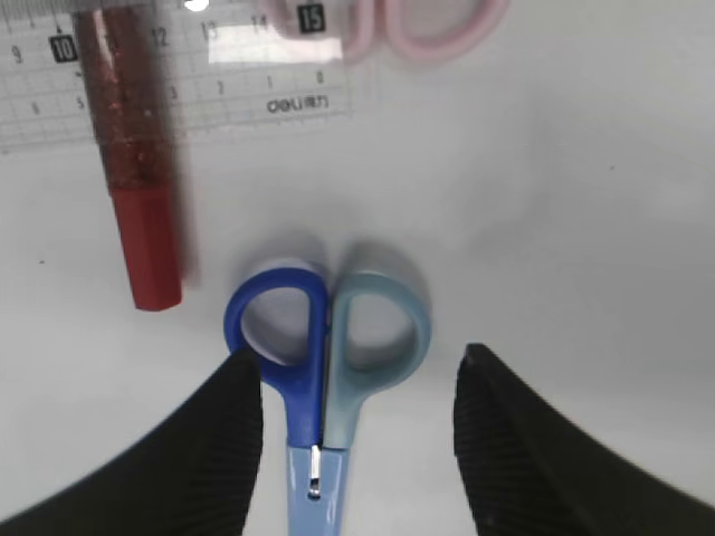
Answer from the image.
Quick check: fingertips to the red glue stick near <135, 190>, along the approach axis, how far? 0.8 in
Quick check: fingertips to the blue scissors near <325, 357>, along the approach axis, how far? 0.9 in
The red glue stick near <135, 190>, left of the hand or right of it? left
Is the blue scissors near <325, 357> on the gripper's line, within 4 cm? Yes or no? yes
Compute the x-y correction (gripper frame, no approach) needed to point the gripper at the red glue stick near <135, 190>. 1.9 in left, 1.3 in up
